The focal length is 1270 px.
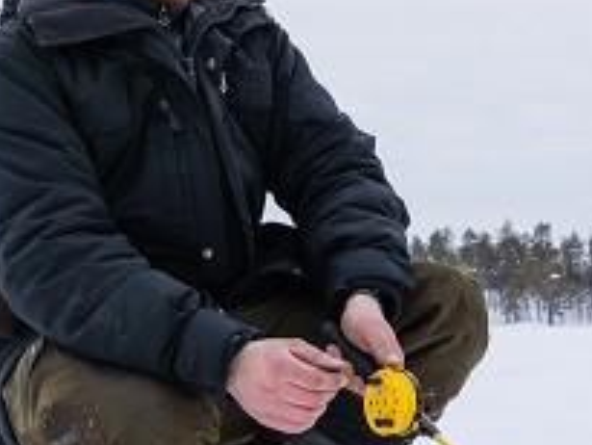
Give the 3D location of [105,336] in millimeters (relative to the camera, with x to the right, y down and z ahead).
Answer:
(-337, 204, 2241)

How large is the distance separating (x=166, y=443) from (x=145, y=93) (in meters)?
0.70

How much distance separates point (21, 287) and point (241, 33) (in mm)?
804

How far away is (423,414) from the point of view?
2.46 meters

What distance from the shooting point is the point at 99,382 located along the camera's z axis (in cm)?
229

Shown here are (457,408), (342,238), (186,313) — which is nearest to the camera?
(186,313)

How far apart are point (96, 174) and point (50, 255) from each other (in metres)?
0.30

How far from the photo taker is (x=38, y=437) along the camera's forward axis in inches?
90.1

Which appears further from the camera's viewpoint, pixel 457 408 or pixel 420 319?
pixel 457 408

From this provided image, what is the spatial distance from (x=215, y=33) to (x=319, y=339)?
0.68 meters

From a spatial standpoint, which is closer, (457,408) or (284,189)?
(284,189)

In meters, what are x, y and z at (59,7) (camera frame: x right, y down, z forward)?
(-0.46, -0.43, 2.47)

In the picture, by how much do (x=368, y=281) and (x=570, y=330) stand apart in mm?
12868

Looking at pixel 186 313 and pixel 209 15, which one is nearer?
pixel 186 313

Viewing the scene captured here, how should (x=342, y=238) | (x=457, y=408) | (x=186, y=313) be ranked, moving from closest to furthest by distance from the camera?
(x=186, y=313)
(x=342, y=238)
(x=457, y=408)

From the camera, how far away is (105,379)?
230 centimetres

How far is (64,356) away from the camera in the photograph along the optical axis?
2348mm

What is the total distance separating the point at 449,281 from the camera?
2.73m

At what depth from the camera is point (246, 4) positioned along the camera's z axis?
9.28 ft

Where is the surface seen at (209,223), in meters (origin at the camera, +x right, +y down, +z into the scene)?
(-0.18, 0.00, 2.62)

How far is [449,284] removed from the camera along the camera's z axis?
2.72 meters

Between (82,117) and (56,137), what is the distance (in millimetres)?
105

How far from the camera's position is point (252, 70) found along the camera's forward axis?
2.77 meters
